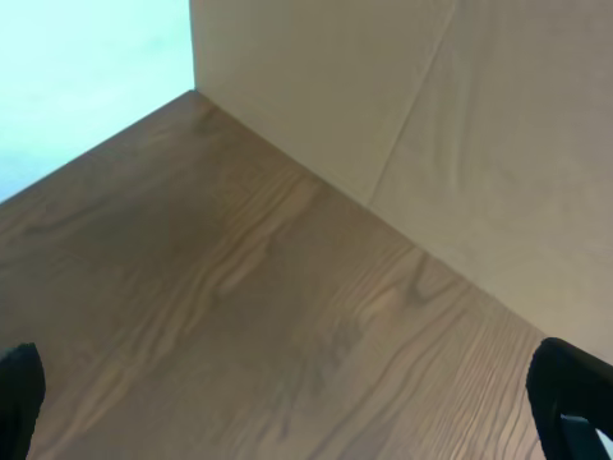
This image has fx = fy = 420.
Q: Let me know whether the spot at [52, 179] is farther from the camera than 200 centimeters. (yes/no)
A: No
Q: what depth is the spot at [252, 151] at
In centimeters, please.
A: It's roughly 73.7 centimeters from the lens.
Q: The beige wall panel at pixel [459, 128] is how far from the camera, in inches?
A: I'd say 19.9 inches.
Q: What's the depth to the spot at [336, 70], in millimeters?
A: Maybe 563 millimeters.
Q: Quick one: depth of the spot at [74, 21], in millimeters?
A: About 533 millimeters.
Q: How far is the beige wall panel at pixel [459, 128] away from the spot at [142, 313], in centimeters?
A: I get 46.9 centimeters.
